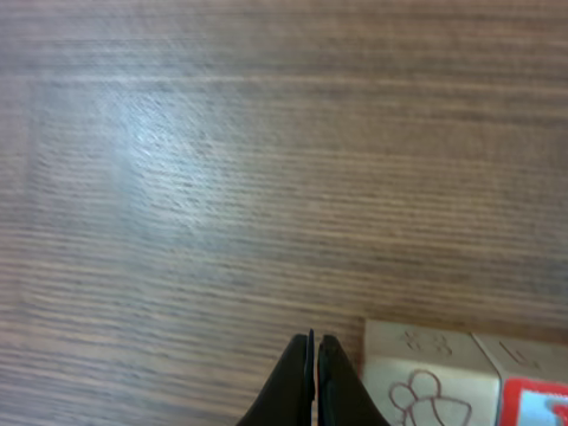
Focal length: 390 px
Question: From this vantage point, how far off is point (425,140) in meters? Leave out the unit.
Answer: 0.113

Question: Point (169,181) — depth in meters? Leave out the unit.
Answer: 0.131

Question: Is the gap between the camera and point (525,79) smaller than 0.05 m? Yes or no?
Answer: no

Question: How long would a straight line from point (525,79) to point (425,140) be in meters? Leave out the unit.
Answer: 0.034

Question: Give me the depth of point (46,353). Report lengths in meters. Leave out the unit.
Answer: 0.140

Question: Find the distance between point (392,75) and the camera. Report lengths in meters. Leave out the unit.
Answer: 0.115

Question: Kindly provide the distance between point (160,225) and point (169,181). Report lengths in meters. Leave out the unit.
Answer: 0.015

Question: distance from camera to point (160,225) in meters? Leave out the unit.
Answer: 0.131

